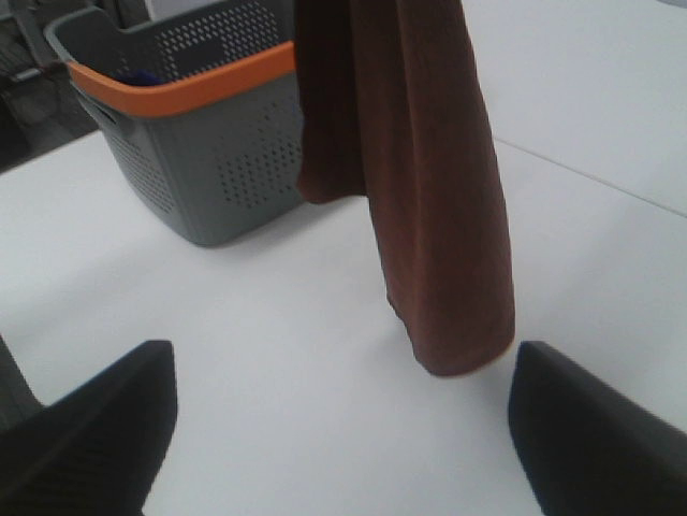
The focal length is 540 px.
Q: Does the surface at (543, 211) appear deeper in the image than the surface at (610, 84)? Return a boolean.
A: false
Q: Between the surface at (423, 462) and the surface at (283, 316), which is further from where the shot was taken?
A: the surface at (283, 316)
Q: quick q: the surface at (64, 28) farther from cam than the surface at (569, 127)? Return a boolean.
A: false
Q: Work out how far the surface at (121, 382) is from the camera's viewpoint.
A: about 95 mm
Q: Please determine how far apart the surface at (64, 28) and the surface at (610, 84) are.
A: about 586 mm
